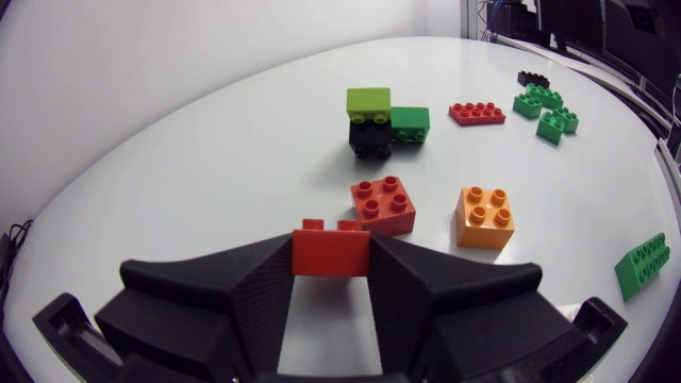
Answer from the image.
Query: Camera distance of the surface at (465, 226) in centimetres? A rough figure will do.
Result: 11cm
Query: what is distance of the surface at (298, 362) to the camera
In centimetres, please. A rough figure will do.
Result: 9cm
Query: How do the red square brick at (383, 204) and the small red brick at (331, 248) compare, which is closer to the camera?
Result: the small red brick
